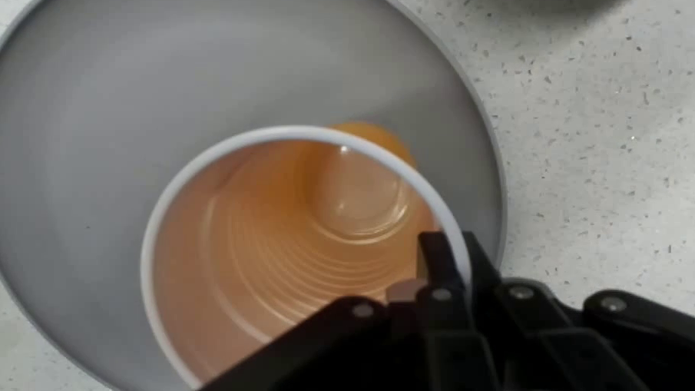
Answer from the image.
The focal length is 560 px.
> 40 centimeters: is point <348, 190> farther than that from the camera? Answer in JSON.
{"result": false}
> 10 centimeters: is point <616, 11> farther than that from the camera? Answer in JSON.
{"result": true}
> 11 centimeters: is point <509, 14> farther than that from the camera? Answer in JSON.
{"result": true}
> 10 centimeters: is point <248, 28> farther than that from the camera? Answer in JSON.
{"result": true}
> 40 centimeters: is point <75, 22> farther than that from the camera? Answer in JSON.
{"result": false}
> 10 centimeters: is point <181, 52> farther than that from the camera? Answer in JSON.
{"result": true}
